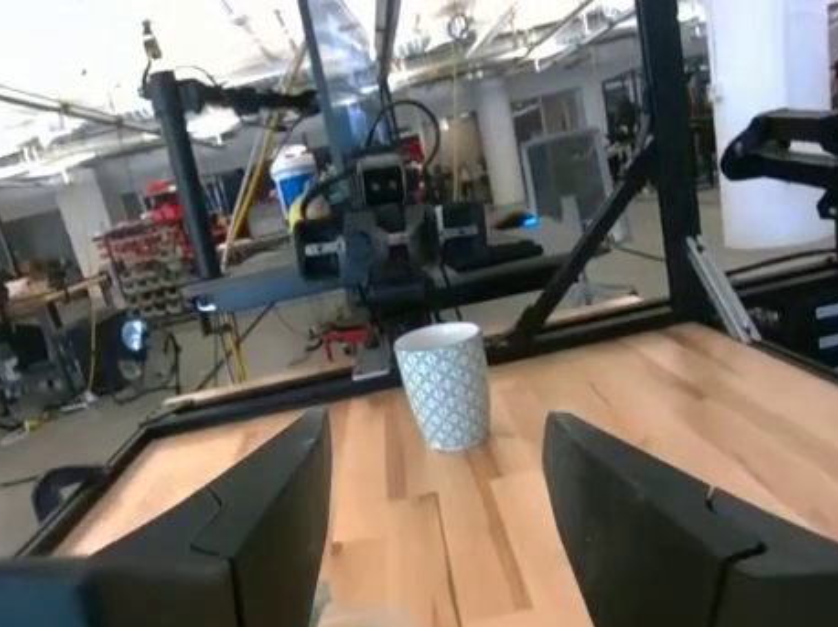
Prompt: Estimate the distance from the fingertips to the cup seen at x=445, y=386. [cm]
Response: 39.3 centimetres

